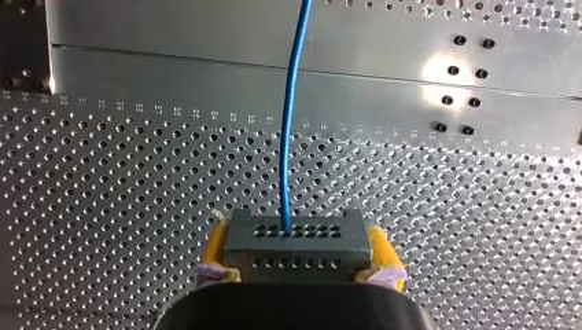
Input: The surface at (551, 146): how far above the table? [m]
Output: 0.000
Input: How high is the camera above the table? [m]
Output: 0.444
